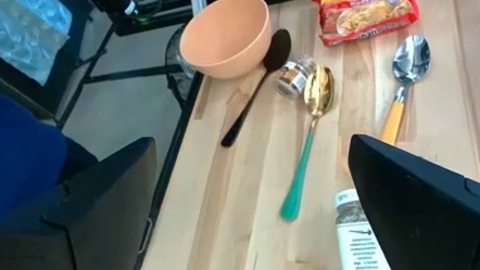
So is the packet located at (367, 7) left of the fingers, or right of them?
The side of the gripper that the packet located at (367, 7) is on is the right.
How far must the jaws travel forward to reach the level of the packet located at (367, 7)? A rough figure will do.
The along-axis distance from the fingertips to the packet located at (367, 7) works out to 404 mm.
